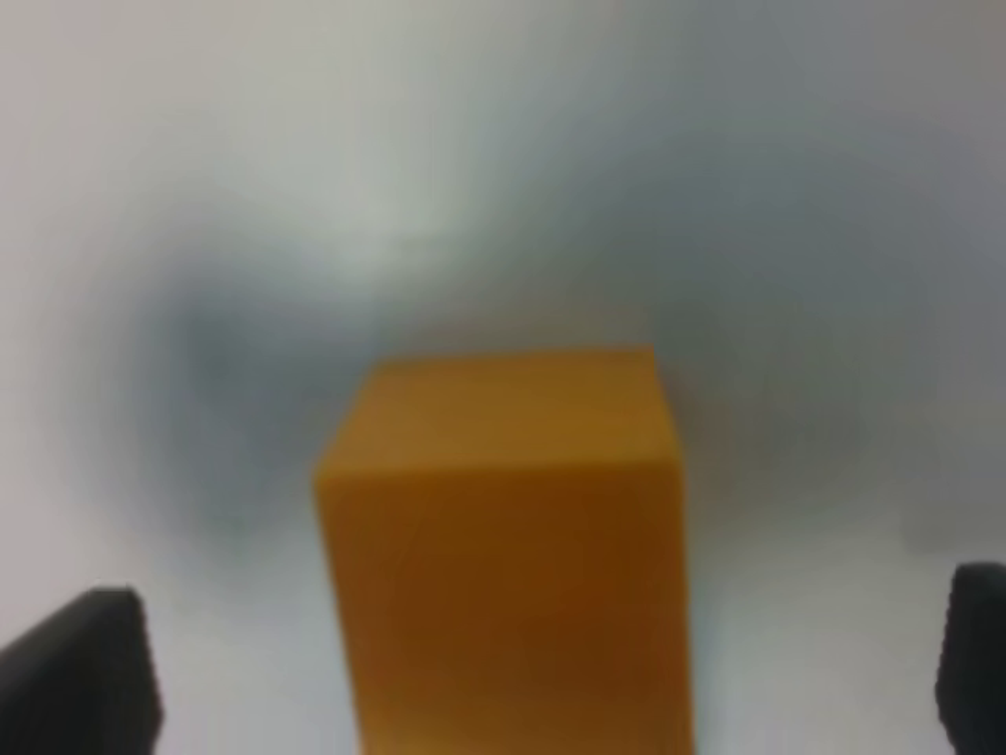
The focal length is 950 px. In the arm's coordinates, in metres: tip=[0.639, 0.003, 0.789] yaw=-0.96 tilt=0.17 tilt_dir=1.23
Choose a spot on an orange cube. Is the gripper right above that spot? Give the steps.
Orange cube: pixel (511, 537)
Going straight down, the gripper lands at: (527, 608)
Offset right in the image ≈ -0.002 m
Offset up in the image ≈ 0.009 m
Image right, in the arm's axes = (cos(yaw), sin(yaw)) = (cos(-0.96), sin(-0.96)) = (0.574, -0.819)
Image up, in the arm's axes = (-sin(yaw), cos(yaw)) = (0.819, 0.574)
Move = offset right × image right + offset up × image up = -0.002 × (0.574, -0.819) + 0.009 × (0.819, 0.574) = (0.006, 0.007) m
Goal = tip + move = (0.639, 0.003) + (0.006, 0.007) = (0.645, 0.010) m
Distance to move = √(0.006² + 0.007²) = 0.009 m
Lined up (within 0.02 m)? 0.009 < 0.02, so yes
